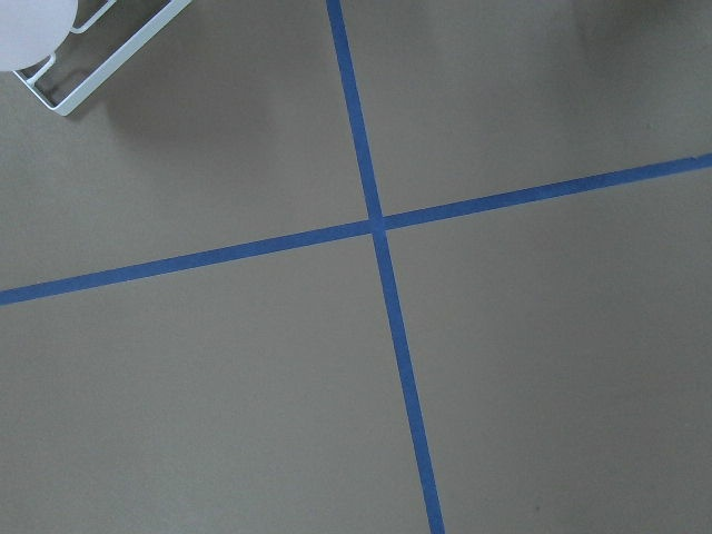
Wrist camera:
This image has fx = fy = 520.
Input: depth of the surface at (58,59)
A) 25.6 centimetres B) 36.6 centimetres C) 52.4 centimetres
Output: B)
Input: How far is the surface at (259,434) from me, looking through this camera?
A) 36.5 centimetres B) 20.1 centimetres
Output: A)
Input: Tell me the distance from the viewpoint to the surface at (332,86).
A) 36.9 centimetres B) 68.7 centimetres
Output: A)
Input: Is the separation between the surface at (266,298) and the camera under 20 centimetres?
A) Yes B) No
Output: B)
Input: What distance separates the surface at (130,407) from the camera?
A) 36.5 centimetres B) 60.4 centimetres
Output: A)
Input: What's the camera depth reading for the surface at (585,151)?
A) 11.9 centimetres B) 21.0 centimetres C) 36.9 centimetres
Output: C)
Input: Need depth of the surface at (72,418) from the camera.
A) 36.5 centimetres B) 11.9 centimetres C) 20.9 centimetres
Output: A)
